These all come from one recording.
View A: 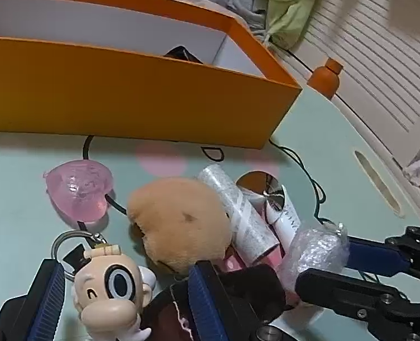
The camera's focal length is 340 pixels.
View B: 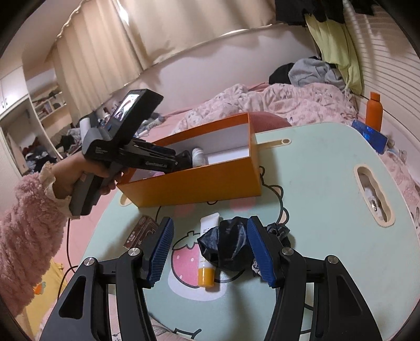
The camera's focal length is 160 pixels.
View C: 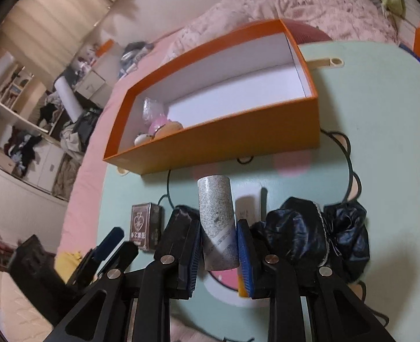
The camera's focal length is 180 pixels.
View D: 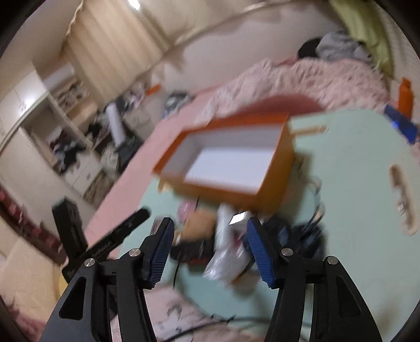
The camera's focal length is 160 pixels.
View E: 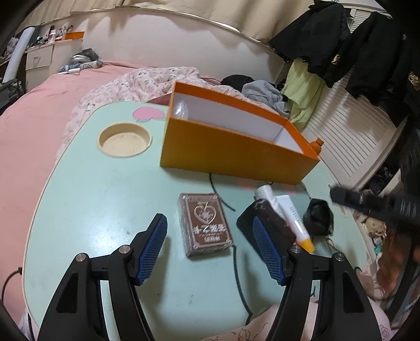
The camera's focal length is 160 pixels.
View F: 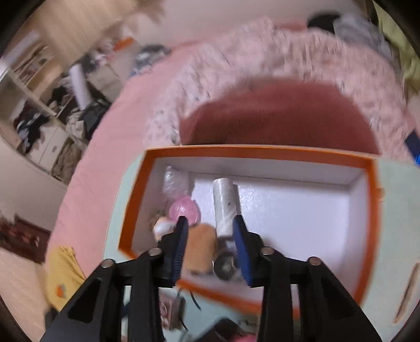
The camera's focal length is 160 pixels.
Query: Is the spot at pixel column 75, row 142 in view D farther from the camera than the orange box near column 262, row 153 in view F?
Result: Yes.
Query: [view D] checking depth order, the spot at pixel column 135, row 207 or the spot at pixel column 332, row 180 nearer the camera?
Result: The spot at pixel column 332, row 180.
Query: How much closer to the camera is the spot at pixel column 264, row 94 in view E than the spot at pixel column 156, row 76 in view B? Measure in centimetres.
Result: 20.1 cm.
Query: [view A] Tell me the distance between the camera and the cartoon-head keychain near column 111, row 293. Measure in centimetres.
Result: About 11.3 cm.
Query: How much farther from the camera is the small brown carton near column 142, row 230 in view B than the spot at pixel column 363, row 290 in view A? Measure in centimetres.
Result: 4.9 cm.
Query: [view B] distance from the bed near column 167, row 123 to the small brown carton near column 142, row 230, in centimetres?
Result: About 133.5 cm.
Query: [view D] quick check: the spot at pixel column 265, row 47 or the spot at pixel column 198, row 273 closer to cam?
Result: The spot at pixel column 198, row 273.
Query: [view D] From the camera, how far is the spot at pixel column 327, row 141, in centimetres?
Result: About 20.4 cm.
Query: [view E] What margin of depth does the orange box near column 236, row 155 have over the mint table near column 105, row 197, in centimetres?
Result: About 5.7 cm.
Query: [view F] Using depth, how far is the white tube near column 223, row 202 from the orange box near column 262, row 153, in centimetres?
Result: About 6.4 cm.
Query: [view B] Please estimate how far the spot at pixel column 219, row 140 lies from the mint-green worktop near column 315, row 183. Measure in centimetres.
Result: About 18.5 cm.
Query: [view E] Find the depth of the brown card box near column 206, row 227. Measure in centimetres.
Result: About 12.8 cm.
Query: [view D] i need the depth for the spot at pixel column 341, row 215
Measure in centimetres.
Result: About 13.6 cm.
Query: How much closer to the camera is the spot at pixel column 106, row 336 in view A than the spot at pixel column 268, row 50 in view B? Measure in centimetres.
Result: 80.9 cm.
